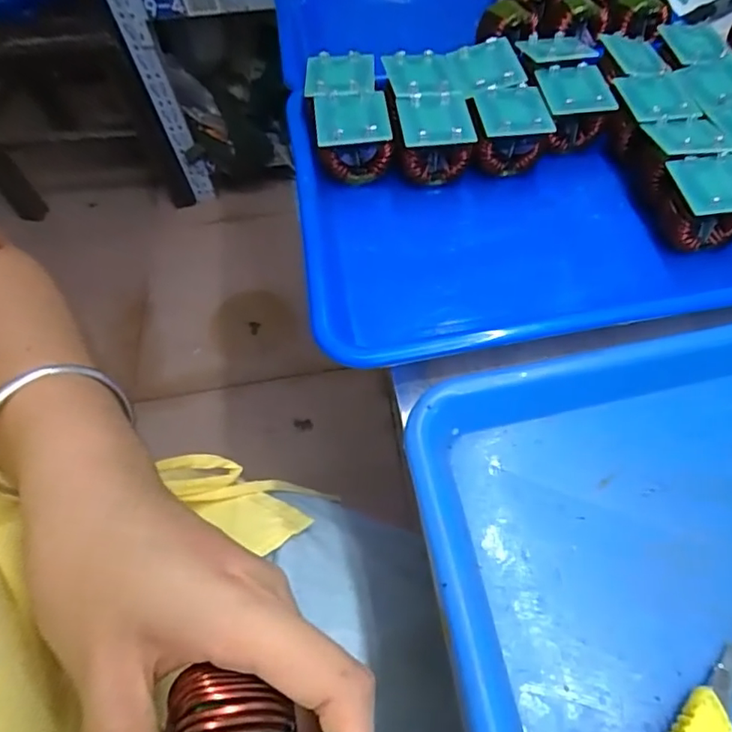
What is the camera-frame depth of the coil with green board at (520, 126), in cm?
37.4
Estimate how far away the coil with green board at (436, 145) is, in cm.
36.8
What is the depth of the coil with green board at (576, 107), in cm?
38.4
